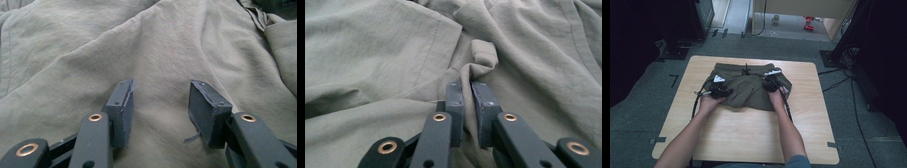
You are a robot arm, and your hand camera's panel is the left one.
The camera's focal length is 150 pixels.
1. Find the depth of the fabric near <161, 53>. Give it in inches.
around 4.9 in
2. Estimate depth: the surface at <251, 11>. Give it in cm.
around 18.6 cm
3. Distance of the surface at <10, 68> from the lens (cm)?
around 11.7 cm
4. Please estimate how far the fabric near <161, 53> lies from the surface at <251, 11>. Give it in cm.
around 14.6 cm
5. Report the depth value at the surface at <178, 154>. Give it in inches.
around 3.4 in
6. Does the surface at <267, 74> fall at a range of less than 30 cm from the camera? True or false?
true
